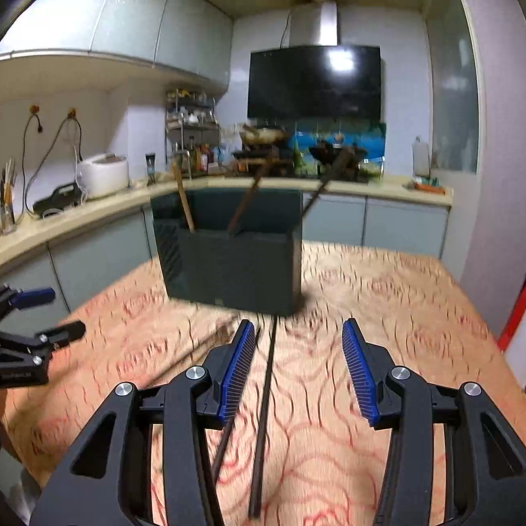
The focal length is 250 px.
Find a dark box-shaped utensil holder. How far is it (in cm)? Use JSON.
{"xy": [250, 269], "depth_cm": 30.6}
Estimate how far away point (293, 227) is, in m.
0.291
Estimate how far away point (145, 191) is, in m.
0.885
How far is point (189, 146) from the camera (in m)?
1.321
